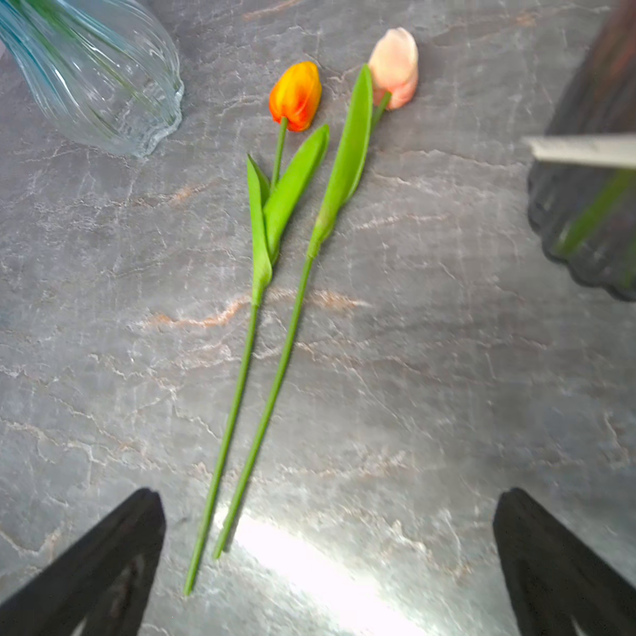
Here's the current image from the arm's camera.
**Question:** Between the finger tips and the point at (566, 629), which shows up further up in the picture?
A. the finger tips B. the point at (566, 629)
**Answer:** A.

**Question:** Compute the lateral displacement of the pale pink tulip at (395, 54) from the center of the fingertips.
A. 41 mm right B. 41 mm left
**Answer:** A.

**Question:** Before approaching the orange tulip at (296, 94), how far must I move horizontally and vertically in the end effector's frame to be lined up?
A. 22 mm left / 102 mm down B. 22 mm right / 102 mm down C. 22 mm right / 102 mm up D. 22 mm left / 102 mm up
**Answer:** D.

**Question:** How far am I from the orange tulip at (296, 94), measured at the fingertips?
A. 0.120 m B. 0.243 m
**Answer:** B.

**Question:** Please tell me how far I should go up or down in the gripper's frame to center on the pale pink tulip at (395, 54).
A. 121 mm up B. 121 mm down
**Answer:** A.

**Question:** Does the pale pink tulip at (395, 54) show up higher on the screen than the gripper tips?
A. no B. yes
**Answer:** B.

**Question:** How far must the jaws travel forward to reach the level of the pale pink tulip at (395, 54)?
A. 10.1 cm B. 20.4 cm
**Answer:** B.

